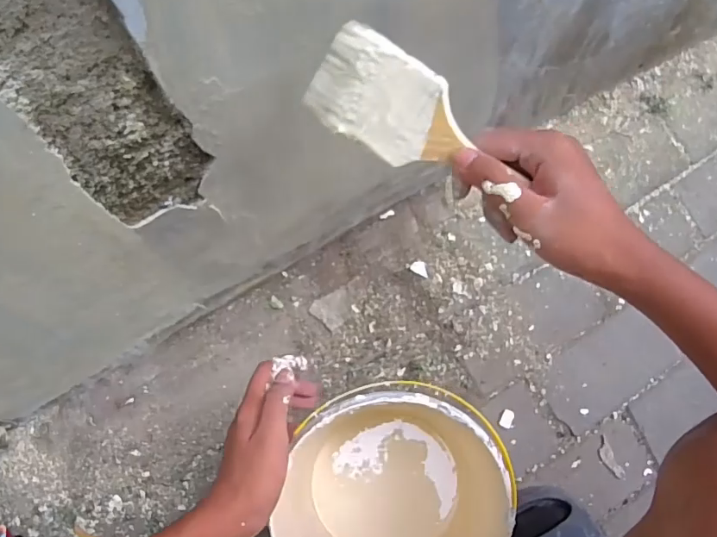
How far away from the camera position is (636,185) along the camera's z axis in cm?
65.6

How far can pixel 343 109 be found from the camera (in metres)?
0.332

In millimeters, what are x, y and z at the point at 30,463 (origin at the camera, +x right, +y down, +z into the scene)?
(-426, 252, 564)

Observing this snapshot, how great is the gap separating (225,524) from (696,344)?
338 millimetres

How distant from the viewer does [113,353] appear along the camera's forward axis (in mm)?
577

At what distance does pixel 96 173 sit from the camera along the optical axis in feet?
1.097

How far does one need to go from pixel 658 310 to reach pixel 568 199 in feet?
0.288

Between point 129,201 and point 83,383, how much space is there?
343 millimetres

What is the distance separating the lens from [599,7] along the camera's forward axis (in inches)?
19.35

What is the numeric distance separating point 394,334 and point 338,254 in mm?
119

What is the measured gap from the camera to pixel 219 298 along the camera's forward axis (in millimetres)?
613

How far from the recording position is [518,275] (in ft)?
2.091

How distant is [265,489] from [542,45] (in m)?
0.502

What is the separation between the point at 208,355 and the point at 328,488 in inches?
8.49

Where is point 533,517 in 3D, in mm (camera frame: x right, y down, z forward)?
(200, 273, 523)

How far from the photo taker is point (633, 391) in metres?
0.588

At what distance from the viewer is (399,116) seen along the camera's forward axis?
32.4cm

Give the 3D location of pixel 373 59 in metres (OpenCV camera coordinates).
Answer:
(0.011, -0.130, 0.313)
